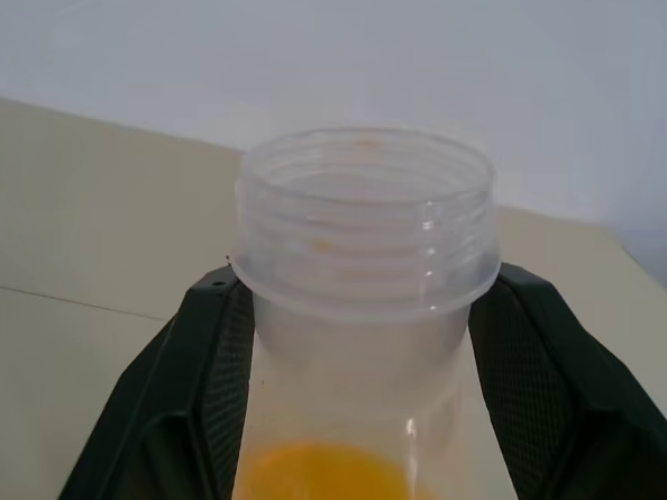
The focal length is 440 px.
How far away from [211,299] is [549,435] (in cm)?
5.5

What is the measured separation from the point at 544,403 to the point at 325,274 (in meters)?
0.04

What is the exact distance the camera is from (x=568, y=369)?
6.1cm

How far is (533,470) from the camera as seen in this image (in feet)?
0.22

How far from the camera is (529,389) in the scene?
6.8 cm

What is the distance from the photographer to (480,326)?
3.31 inches

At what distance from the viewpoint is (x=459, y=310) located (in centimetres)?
7.8

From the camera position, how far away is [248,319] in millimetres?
81

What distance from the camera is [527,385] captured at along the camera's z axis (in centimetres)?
6.8

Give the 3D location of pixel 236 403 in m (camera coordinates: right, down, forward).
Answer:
(-0.016, 0.025, 0.073)

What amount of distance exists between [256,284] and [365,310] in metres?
0.02

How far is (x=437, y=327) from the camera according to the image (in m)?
0.08

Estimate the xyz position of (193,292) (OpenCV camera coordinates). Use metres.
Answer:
(-0.023, 0.007, 0.075)

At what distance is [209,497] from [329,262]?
4.0cm

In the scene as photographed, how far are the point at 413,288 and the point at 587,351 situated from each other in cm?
2.7

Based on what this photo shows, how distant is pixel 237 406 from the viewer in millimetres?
74

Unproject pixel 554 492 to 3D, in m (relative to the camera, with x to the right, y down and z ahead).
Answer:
(0.032, 0.035, 0.064)
